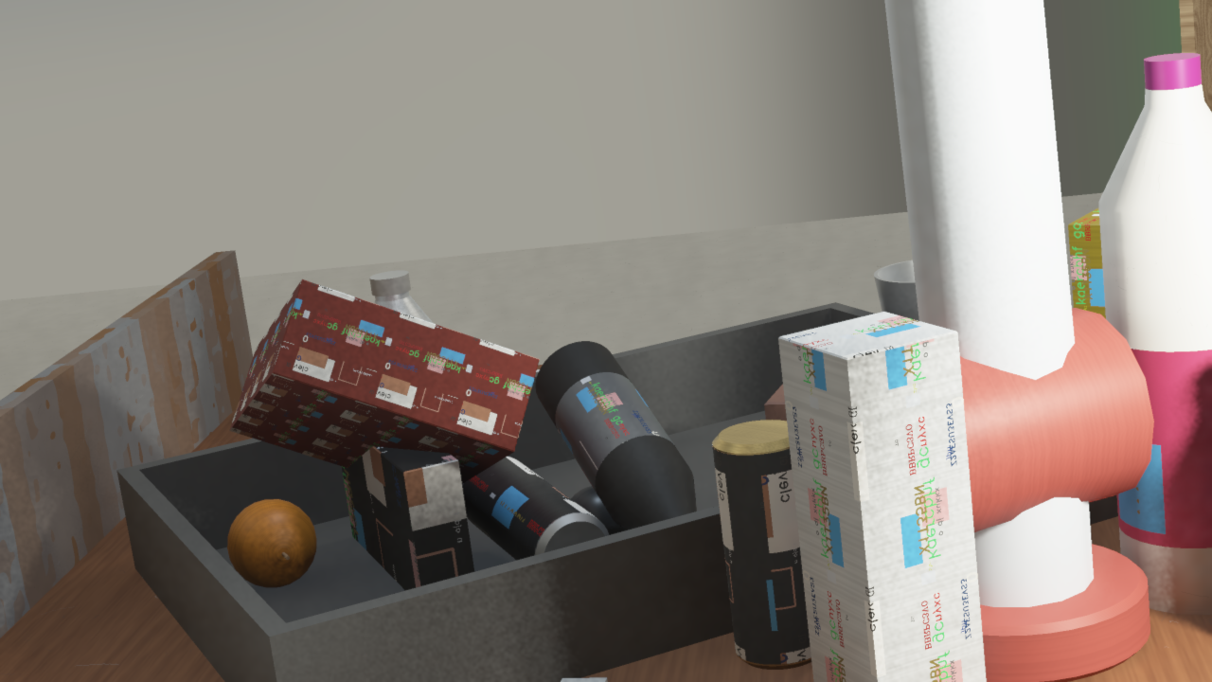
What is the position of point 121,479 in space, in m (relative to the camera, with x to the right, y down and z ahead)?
(-0.342, 0.098, 1.411)

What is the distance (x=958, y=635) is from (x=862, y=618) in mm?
55

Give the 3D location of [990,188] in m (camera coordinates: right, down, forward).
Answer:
(0.200, -0.079, 1.035)

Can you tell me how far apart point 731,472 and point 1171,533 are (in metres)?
0.253

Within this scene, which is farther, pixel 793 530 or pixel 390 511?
pixel 390 511

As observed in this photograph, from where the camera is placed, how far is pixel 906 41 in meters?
1.039

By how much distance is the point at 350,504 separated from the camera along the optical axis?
1423 millimetres

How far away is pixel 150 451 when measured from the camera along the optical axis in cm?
163.3

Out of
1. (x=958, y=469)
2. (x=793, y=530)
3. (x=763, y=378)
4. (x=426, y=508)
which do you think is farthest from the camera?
(x=763, y=378)

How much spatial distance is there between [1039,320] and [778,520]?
0.180m

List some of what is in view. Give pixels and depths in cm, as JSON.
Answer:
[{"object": "can", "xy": [761, 545], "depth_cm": 110.7}]

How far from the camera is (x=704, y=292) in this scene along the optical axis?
199.03 inches

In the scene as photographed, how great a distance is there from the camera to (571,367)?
1357 millimetres

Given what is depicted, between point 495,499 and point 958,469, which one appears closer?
point 958,469

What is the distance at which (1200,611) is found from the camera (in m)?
1.131

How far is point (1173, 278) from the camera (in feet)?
3.567

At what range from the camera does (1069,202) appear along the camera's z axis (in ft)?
18.403

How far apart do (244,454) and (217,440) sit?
317 millimetres
